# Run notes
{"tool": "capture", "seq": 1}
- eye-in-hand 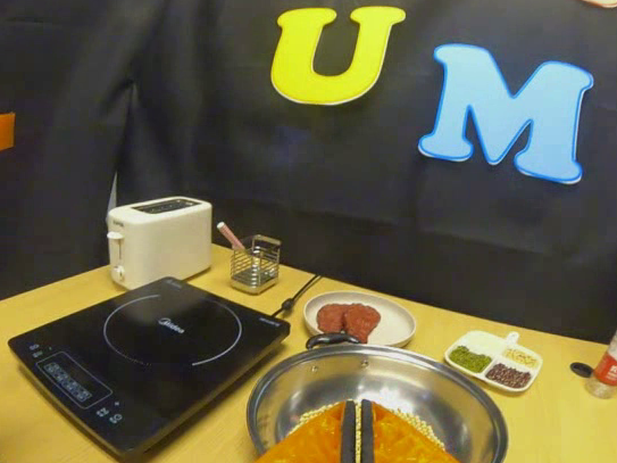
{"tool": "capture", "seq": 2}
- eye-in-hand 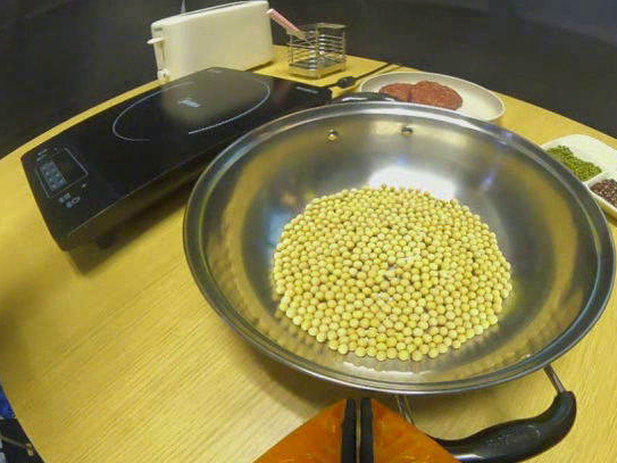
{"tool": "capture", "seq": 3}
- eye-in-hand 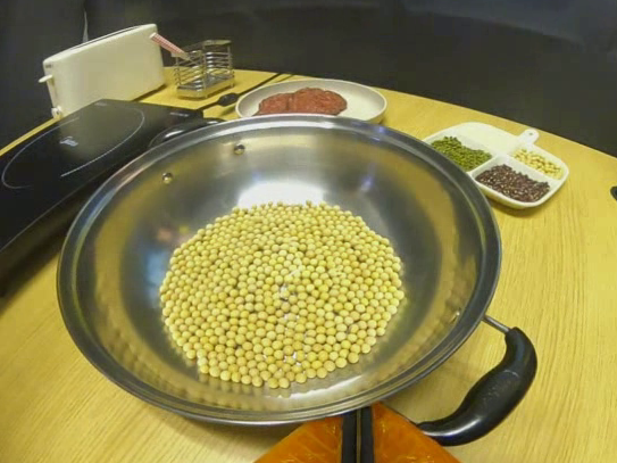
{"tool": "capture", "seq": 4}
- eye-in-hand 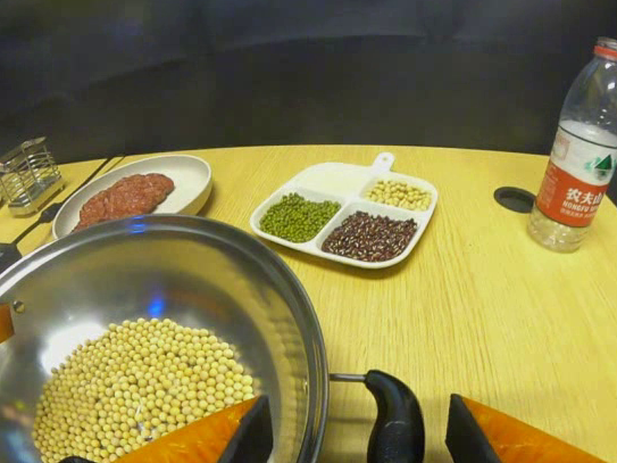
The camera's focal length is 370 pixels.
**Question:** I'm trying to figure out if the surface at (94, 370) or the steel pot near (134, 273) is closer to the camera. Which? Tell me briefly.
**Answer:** the surface at (94, 370)

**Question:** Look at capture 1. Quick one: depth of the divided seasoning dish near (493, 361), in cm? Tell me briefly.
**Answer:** About 51.8 cm from the camera.

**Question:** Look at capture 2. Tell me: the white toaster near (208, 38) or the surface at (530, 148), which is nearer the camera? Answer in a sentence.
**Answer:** The surface at (530, 148) is closest.

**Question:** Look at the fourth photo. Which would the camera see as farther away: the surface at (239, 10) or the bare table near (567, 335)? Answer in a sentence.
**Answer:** My answer is the surface at (239, 10).

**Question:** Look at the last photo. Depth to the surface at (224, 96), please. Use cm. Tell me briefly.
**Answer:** Maybe 52.0 cm.

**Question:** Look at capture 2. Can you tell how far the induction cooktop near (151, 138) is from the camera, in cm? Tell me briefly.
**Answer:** Maybe 33.7 cm.

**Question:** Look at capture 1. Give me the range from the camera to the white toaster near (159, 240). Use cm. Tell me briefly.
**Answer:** Close to 65.9 cm.

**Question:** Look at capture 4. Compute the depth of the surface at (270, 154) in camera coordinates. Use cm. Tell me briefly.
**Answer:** About 52.6 cm from the camera.

